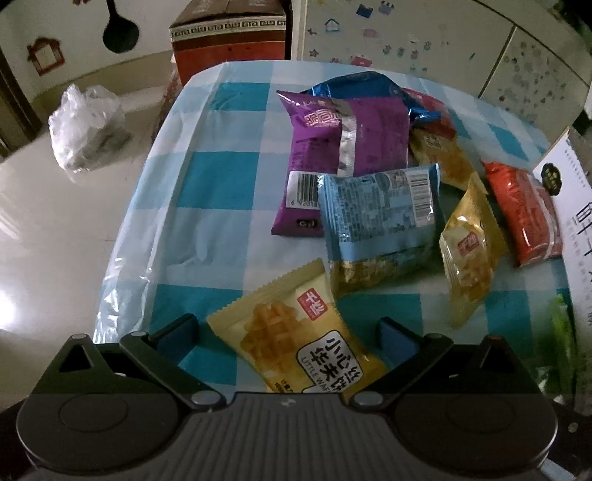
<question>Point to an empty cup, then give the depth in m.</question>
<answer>Not in frame</answer>
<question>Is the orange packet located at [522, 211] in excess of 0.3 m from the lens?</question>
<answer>No</answer>
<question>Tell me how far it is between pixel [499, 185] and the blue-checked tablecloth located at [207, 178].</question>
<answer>Approximately 0.24 m</answer>
